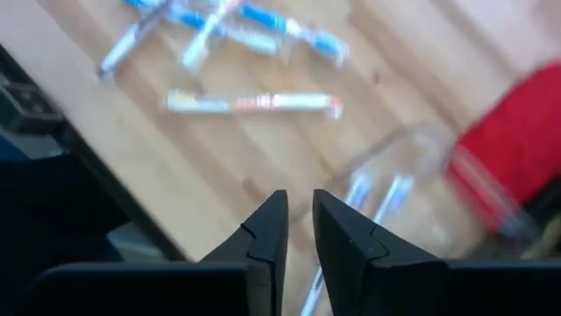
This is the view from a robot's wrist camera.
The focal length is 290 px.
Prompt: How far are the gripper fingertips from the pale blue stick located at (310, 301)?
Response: approximately 235 millimeters

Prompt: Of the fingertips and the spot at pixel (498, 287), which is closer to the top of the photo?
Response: the fingertips

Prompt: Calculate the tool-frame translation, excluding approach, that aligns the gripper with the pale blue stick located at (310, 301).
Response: 23 millimeters to the right; 194 millimeters down

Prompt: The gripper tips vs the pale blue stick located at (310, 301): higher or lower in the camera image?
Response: higher

